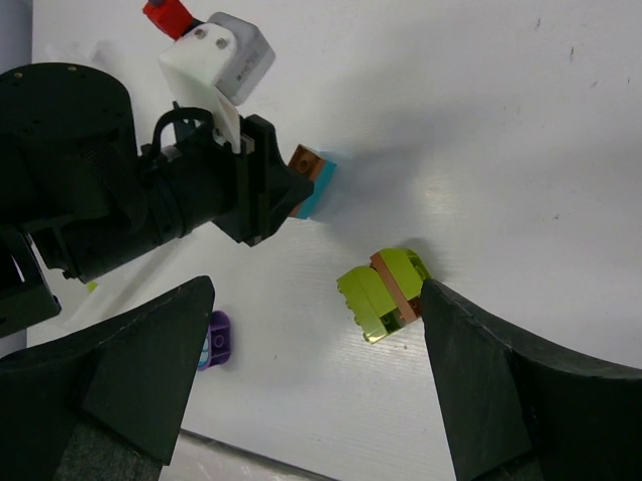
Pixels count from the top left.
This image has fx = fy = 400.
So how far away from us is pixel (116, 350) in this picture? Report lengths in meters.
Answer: 0.086 meters.
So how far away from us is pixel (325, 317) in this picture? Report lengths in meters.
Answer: 0.392 meters.
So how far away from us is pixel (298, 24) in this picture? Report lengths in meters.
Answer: 0.414 meters.
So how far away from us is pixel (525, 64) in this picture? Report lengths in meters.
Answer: 0.302 meters.
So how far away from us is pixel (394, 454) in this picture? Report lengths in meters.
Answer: 0.353 meters.
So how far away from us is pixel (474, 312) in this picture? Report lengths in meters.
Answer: 0.107 meters.
